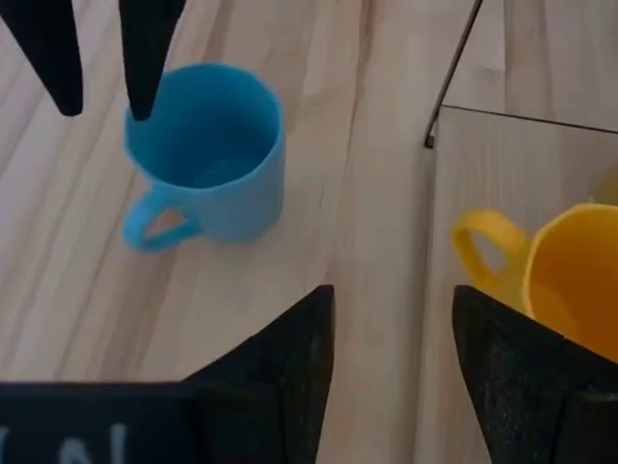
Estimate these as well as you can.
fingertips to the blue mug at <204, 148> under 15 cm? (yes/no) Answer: No
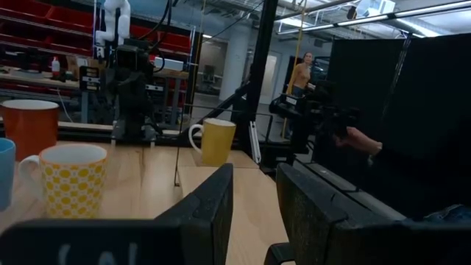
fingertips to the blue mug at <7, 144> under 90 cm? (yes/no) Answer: Yes
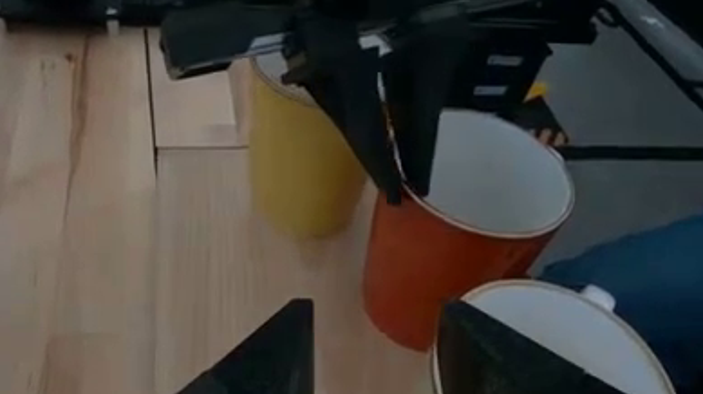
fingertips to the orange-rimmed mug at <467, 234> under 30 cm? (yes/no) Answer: Yes
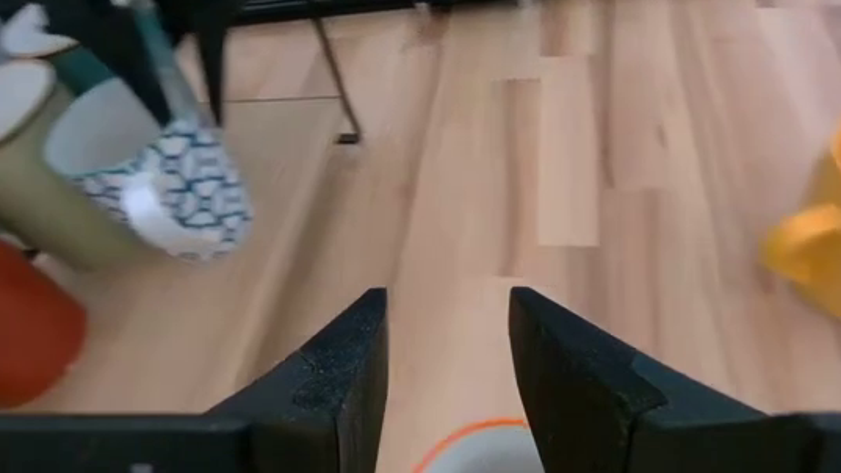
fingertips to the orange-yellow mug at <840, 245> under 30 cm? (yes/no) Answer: Yes
